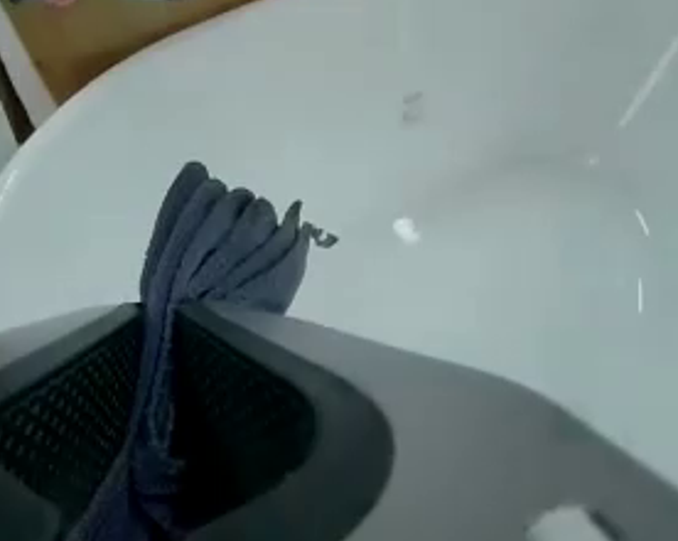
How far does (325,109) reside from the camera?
478mm

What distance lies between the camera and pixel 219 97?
0.369 meters

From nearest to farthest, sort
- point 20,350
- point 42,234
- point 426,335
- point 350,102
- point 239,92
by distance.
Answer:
point 20,350 → point 42,234 → point 239,92 → point 350,102 → point 426,335

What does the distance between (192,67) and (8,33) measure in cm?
19.3

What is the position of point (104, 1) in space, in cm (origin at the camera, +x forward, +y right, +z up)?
(23.3, -20.4, 24.5)

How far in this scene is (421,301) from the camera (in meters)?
0.674

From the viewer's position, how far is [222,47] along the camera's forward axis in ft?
1.074

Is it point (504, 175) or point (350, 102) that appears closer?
point (350, 102)

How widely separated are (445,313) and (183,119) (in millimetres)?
511

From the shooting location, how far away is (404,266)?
698 mm

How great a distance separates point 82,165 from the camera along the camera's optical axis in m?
0.295

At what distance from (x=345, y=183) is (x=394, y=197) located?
13.5 cm

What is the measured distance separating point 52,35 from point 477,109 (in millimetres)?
679

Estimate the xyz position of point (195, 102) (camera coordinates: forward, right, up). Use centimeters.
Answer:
(35.2, -14.6, 17.7)

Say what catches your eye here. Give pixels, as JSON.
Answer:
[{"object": "cloth", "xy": [210, 239]}]

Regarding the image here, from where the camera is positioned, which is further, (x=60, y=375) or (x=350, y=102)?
(x=350, y=102)

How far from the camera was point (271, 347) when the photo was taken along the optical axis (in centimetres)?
9.0

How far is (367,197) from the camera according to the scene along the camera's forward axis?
2.218 feet
